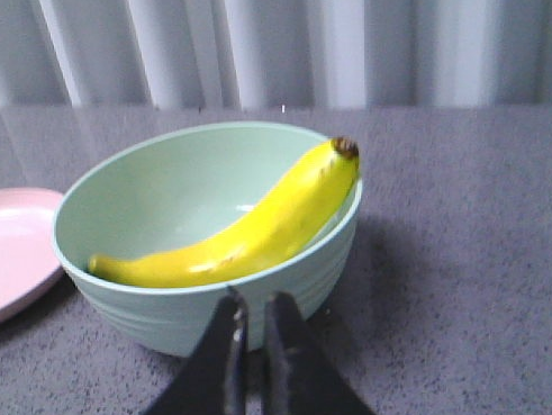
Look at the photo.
(1) Report the depth value at the surface at 81,7. (Unit: cm) Digits only.
Solution: 71.2
(2) Tell me: the surface at 146,334 or the surface at 505,131, which is nearer the camera?
Solution: surface at 146,334
(3) I'd like to know the distance between the surface at 166,247 and the surface at 12,303. (Unit: cm) Digits only.
Solution: 11.4
(4) How far into the scene is the surface at 283,51, counting from the camera (cm)? Digits only.
Solution: 67.7
(5) If you stretched a string from the surface at 490,149 straight to the surface at 505,131, how long would it be (cm)? Digits only.
Solution: 4.4
